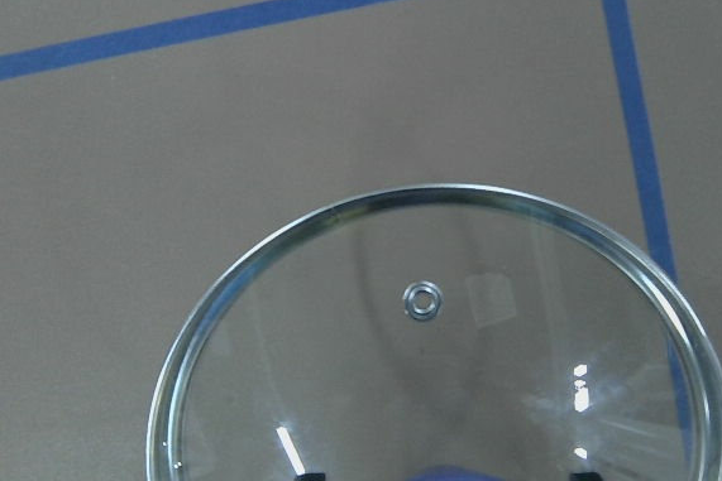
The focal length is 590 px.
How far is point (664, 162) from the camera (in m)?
0.253
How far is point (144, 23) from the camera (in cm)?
24.7
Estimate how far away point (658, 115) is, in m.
0.251
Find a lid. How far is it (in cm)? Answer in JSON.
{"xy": [411, 364], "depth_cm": 24.2}
